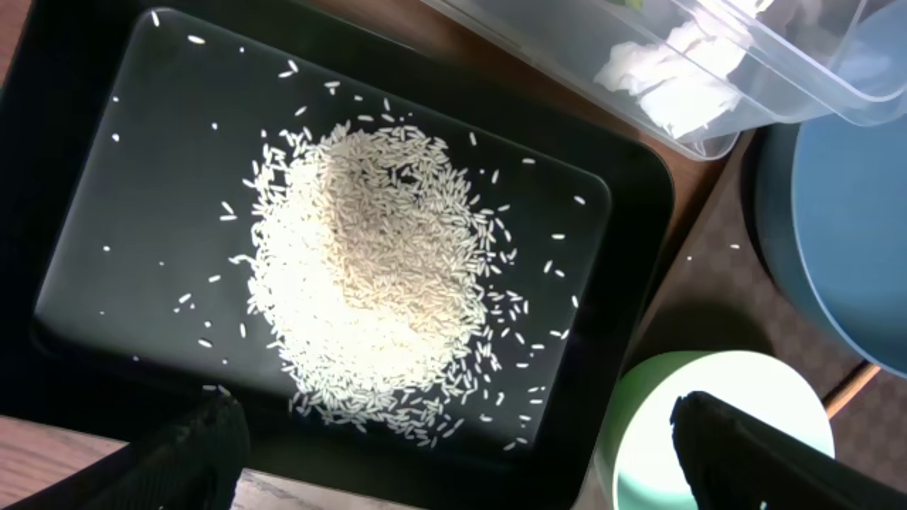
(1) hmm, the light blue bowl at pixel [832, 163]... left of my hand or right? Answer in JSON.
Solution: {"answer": "right"}
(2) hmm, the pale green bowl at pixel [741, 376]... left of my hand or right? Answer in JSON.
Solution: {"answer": "right"}
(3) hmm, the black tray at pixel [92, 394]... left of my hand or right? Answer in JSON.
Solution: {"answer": "left"}
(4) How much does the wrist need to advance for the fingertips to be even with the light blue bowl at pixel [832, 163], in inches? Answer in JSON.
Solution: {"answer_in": 7.9}
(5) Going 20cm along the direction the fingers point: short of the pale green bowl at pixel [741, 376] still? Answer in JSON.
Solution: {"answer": false}
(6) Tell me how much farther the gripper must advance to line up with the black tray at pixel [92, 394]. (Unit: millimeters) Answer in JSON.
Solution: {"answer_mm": 81}
